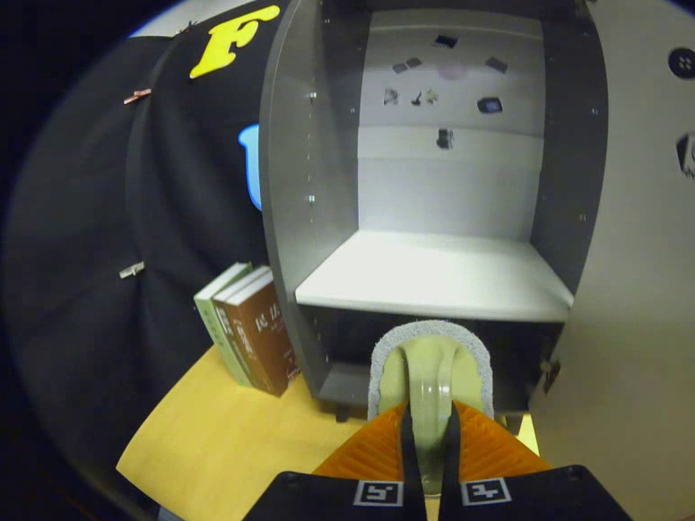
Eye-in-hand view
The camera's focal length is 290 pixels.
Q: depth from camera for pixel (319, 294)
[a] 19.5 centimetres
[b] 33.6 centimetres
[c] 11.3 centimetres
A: [b]
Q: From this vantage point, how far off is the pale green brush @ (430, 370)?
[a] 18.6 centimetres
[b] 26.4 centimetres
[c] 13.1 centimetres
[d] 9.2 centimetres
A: [c]
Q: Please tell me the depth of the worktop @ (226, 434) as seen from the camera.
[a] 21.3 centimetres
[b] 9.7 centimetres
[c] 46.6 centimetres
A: [c]
